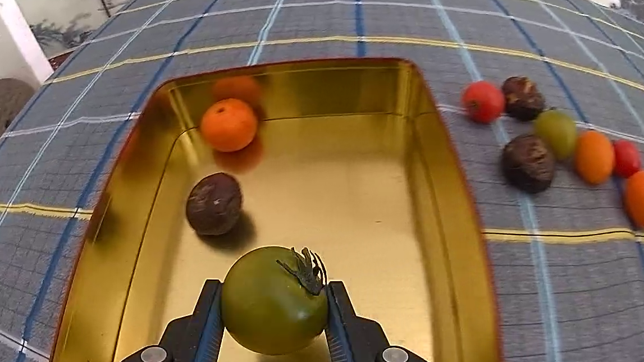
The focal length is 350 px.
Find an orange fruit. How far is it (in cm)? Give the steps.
Location: (228, 127)
Opposite edges: (209, 145), (249, 105)
Size in pixels = √((249 - 209)² + (145 - 105)²) = 57 px
Physical size ≈ 3.7 cm
Depth = focal length × physical size / size in pixels = 350 × 3.7 / 57 = 22.7 cm
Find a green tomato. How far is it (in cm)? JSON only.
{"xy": [269, 312], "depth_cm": 10.0}
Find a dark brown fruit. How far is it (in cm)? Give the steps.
Location: (215, 198)
Opposite edges: (214, 174), (214, 234)
Size in pixels = 234 - 174 = 60 px
Physical size ≈ 3.3 cm
Depth = focal length × physical size / size in pixels = 350 × 3.3 / 60 = 19.2 cm
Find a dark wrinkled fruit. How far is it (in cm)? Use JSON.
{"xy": [528, 163], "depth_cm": 16.8}
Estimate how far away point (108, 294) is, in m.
0.17
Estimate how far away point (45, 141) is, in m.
0.31
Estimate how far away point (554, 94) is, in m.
0.23
